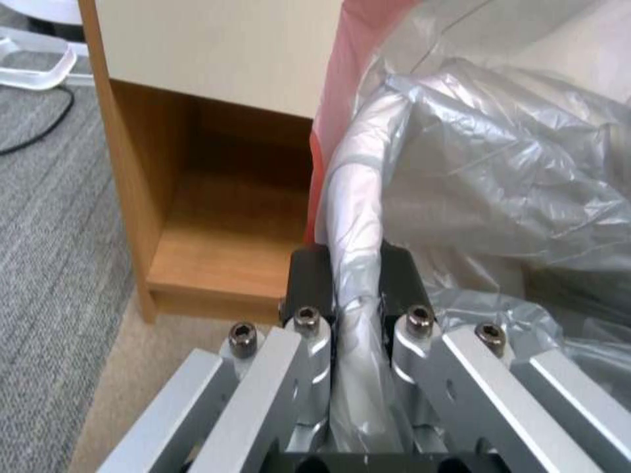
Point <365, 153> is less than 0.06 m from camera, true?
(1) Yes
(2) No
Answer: (2) No
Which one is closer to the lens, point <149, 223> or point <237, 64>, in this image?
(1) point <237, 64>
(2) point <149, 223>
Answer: (1) point <237, 64>
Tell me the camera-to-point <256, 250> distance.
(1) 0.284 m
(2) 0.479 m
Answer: (2) 0.479 m
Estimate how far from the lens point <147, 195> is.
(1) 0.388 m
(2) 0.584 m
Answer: (1) 0.388 m
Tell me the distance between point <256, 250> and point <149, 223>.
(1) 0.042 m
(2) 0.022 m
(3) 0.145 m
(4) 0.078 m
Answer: (3) 0.145 m
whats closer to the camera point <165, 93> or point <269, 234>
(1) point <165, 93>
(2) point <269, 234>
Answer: (1) point <165, 93>
